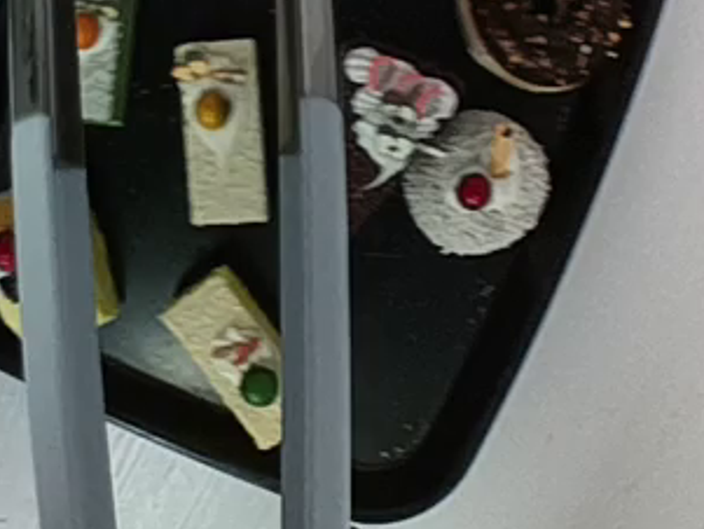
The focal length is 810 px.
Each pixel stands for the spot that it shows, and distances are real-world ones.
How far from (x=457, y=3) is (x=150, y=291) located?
0.17 m

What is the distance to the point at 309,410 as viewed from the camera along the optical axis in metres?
0.07

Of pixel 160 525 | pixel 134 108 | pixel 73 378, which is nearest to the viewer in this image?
pixel 73 378

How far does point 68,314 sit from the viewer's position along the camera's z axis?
6.7cm

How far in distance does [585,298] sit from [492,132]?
0.09m

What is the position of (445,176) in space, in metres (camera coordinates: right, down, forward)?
(0.034, -0.031, 0.292)

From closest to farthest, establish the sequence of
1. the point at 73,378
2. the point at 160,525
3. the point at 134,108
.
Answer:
the point at 73,378, the point at 134,108, the point at 160,525

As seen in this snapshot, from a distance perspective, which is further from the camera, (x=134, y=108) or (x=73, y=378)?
(x=134, y=108)

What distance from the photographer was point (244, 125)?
0.28 metres

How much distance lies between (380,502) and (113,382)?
0.384 feet

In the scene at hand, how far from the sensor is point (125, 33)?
0.918 feet

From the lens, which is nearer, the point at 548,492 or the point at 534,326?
the point at 534,326

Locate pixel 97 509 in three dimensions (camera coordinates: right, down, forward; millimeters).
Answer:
(-23, 24, 71)

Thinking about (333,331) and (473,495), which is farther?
(473,495)

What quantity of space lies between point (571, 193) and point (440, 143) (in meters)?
0.06

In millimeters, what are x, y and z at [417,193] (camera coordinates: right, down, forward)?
(25, -27, 303)

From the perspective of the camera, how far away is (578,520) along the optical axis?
0.35 m

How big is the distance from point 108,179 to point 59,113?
0.25 metres

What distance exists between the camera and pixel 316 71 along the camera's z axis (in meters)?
0.07

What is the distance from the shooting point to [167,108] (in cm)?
30.5

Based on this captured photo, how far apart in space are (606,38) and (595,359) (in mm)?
134

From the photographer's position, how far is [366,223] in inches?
12.59

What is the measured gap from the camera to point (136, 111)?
11.97 inches
